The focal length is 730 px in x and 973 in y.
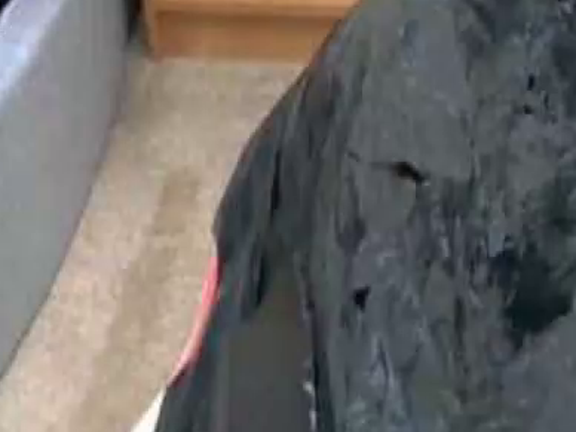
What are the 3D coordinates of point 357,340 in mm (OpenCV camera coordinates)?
(10, 14, 103)

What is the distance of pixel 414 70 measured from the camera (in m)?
0.123

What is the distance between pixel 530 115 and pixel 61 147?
0.678 meters

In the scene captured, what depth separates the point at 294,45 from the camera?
97.5 cm

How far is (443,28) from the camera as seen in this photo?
0.127 m

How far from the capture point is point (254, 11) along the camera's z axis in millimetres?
961

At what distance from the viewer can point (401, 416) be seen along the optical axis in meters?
0.095

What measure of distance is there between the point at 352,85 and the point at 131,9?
911 millimetres

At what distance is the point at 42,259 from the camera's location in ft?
2.339

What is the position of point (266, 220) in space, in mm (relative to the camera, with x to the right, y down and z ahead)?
(-4, 1, 137)

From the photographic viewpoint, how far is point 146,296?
72.4 cm

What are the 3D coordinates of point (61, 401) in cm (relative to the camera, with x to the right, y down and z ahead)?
(-20.5, 12.6, 64.1)

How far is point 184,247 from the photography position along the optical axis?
76.8 centimetres

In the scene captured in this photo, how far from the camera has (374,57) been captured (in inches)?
5.06

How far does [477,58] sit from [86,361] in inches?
23.75
